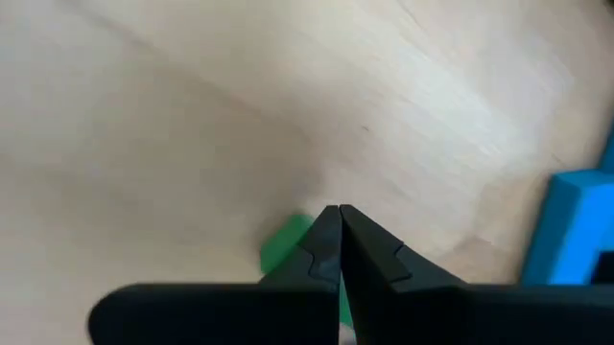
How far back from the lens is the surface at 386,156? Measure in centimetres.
11.9 centimetres

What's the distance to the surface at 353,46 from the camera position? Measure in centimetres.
10.1 centimetres

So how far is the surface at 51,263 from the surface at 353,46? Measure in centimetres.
12.7 centimetres

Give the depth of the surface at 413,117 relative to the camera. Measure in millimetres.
115 millimetres

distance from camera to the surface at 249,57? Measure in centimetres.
9.6 centimetres

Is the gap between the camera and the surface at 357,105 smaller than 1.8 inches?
no

